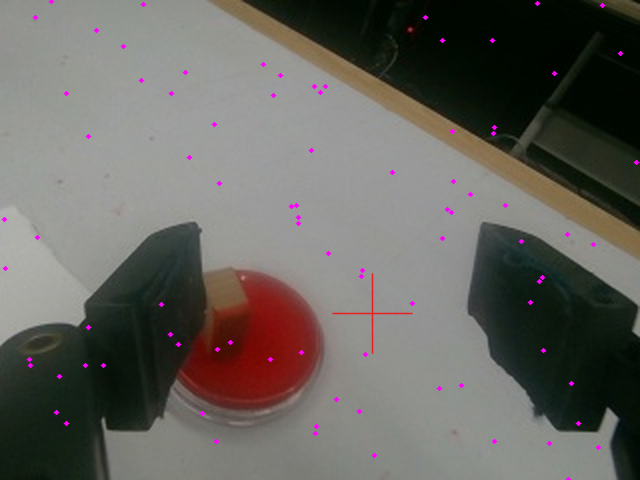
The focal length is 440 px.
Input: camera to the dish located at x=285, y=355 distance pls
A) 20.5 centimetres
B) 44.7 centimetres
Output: A)
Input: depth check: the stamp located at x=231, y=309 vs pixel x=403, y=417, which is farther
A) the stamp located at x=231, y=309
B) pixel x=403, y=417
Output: B)
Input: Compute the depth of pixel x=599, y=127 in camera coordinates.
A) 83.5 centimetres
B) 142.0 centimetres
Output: B)
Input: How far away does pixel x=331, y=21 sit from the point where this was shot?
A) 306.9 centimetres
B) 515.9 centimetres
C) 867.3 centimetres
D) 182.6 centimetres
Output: D)
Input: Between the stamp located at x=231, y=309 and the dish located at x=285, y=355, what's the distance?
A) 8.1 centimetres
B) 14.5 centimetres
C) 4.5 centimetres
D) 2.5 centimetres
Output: C)
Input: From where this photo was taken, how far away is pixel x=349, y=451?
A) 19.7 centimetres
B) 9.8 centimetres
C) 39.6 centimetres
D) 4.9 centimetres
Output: A)
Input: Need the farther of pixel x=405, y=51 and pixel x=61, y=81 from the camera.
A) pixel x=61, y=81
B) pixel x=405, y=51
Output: B)
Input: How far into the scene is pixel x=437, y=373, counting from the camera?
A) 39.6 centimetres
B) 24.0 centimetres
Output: B)
